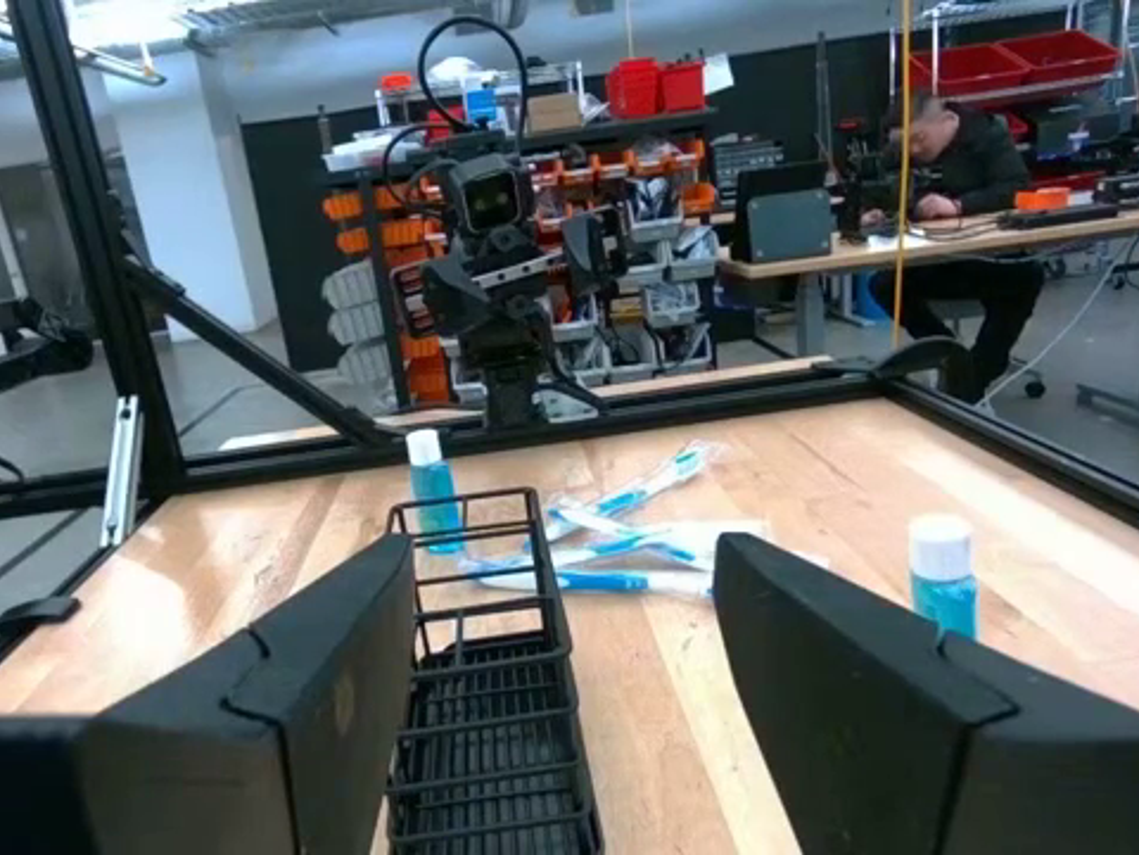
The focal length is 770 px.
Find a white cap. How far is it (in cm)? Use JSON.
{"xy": [938, 530], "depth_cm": 31.1}
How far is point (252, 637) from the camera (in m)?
0.072
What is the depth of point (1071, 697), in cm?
6.1
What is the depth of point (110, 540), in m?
0.660
